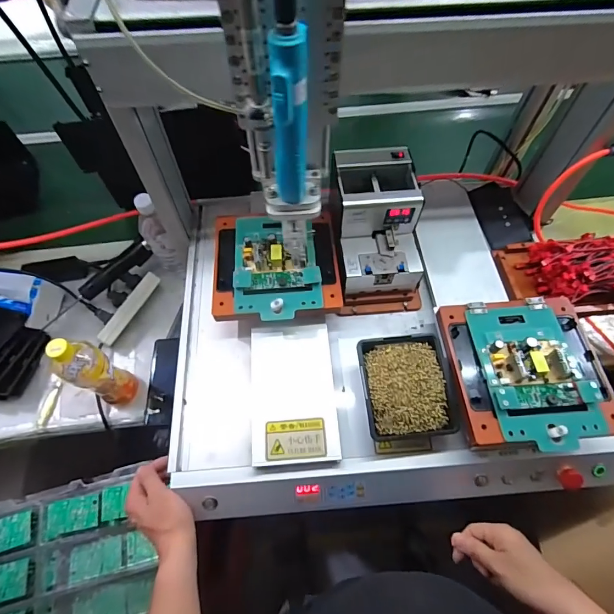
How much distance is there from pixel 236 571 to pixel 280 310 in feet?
3.135

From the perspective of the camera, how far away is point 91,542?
0.760 metres

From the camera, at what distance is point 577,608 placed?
39.0cm

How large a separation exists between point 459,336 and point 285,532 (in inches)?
38.44

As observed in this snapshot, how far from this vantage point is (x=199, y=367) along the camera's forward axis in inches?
23.42

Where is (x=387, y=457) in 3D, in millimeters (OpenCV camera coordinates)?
(113, 212, 533)

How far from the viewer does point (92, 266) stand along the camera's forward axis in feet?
2.722

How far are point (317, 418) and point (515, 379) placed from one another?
271 mm

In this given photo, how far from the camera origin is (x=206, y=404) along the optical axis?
56.2 centimetres

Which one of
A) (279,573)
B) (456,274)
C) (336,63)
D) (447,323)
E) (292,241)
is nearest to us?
(336,63)

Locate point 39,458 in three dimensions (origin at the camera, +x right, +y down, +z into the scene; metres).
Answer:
(-0.641, 0.364, 0.911)

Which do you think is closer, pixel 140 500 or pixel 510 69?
pixel 140 500

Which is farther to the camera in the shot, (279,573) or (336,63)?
(279,573)

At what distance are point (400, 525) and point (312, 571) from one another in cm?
31.0

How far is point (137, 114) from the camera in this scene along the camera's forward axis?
1.637ft

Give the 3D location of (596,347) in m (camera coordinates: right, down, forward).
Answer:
(0.591, 0.082, 0.774)

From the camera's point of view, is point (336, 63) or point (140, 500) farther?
point (140, 500)

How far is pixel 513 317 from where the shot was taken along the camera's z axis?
56.0 centimetres

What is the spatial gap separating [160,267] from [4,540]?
0.613 metres

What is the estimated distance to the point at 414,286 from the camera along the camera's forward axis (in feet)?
2.054

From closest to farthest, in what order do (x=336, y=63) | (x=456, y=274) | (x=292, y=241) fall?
(x=336, y=63) < (x=292, y=241) < (x=456, y=274)

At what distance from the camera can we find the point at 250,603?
109.3 cm

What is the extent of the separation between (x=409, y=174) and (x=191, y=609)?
0.647 m
